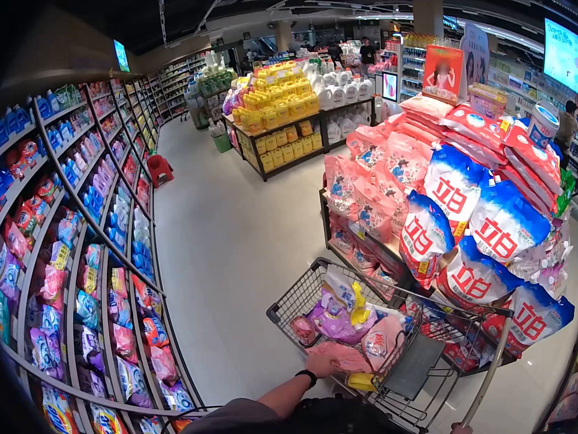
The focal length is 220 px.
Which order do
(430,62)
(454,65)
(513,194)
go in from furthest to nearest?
(430,62)
(454,65)
(513,194)

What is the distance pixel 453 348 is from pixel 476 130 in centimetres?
124.8

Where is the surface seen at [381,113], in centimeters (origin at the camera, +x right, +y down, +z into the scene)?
(153.0, -176.7, 325.3)

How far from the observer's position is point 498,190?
1.887ft

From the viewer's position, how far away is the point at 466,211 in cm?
71.5

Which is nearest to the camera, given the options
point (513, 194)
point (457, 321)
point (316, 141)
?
point (513, 194)

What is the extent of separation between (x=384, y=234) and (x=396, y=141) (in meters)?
0.486

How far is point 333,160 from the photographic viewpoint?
1215mm

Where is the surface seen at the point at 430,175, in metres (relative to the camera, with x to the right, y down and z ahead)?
(0.641, -0.188, 0.850)

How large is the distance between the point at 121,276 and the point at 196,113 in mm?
5105

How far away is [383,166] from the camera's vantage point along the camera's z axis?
3.441 ft

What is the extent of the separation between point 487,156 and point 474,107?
240mm

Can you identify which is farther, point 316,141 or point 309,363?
point 316,141

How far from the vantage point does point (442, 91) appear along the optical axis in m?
0.763

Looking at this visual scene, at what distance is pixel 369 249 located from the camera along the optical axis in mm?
1423

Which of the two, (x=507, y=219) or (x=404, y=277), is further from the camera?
(x=404, y=277)

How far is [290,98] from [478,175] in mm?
2408

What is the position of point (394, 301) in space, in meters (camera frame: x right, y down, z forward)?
(0.713, 0.590, 1.330)

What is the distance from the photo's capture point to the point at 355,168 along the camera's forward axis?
111.6 centimetres

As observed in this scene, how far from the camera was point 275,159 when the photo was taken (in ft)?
8.862

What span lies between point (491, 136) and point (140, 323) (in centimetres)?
241.4

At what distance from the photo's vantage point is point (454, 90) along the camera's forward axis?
70.6 cm
